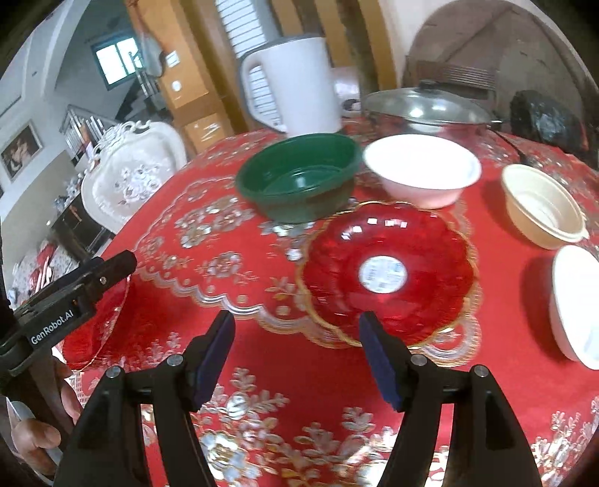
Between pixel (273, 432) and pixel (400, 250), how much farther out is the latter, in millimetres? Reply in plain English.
Something like 80 mm.
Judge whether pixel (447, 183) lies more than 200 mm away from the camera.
yep
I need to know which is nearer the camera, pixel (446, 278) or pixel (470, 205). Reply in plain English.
Pixel (446, 278) is nearer the lens.
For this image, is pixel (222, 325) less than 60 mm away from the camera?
nope
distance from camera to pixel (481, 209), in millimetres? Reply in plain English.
I'd say 224 mm.
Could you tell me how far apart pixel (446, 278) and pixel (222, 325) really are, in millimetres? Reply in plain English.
It comes to 186 mm.
